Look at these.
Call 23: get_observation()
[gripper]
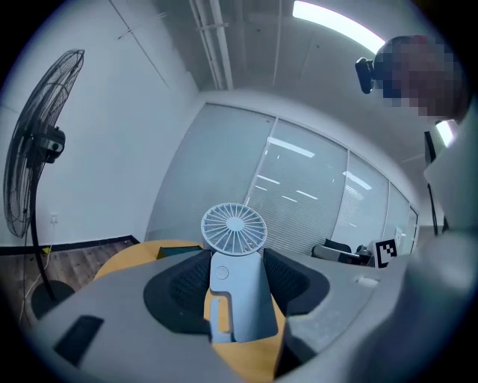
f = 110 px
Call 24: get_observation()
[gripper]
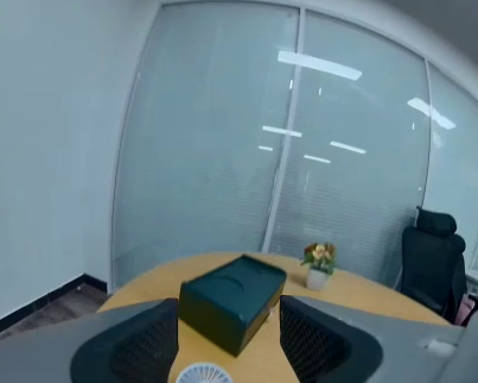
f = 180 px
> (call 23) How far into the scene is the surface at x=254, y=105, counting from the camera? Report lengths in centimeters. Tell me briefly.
The surface at x=254, y=105 sits 142 cm from the camera.
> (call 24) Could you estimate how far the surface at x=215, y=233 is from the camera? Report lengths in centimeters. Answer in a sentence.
By my estimate, the surface at x=215, y=233 is 110 cm from the camera.
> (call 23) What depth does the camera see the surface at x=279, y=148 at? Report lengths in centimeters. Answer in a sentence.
Along the camera's viewing axis, the surface at x=279, y=148 is 130 cm out.
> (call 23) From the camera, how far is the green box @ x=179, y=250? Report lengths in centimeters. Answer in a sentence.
By my estimate, the green box @ x=179, y=250 is 51 cm from the camera.
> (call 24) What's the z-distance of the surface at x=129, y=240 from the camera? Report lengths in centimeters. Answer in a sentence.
In camera coordinates, the surface at x=129, y=240 has a depth of 115 cm.
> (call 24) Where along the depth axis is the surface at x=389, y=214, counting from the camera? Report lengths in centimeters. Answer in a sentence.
Looking through the camera, the surface at x=389, y=214 is about 102 cm away.
